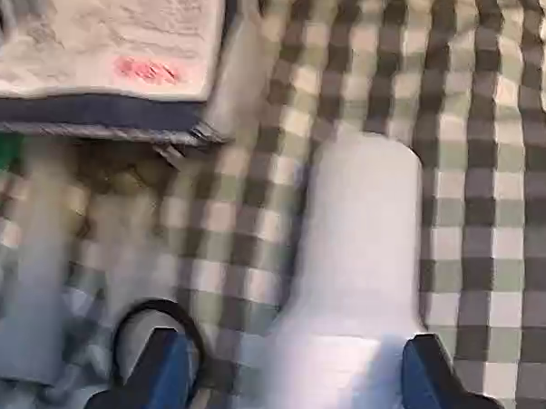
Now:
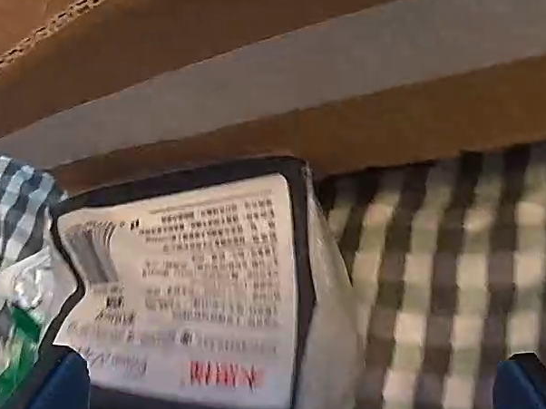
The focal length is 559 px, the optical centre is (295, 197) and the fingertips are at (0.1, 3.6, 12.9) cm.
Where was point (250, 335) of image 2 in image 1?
[176, 42]
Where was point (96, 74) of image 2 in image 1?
out of view
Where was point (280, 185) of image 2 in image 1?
out of view
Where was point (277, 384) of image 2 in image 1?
[198, 78]
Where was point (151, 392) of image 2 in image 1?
[76, 89]
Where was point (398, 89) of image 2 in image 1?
out of view
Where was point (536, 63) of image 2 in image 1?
out of view
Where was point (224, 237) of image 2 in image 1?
out of view
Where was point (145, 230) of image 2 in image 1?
out of view
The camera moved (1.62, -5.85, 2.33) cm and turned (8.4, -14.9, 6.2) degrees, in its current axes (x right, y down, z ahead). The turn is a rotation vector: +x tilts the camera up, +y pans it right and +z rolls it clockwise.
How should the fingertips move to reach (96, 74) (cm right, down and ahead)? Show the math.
Match in image 1: out of view, so can't triangulate
Depth ≈ 13.0 cm
Right of the camera ≈ -4.9 cm
Down from the camera ≈ -3.0 cm
From the fingertips = (right, down, depth) - fingertips = (-4.9, -3.0, 13.0) - (0.1, 3.6, 12.9) = (-5.0, -6.6, 0.1) cm
Would closing now pinch that exact spot? no
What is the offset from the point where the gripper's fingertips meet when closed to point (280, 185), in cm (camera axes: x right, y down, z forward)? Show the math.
Match in image 1: out of view, so can't triangulate
Depth ≈ 15.6 cm
Right of the camera = (x - centre x) × depth / focal length = (280 - 295) × 15.6 / 559 = -0.4 cm
Down from the camera = (y - centre y) × depth / focal length = (185 - 197) × 15.6 / 559 = -0.3 cm
From the fingertips = (right, down, depth) - fingertips = (-0.4, -0.3, 15.6) - (0.1, 3.6, 12.9) = (-0.5, -3.9, 2.7) cm
Would closing now pinch that exact spot? no
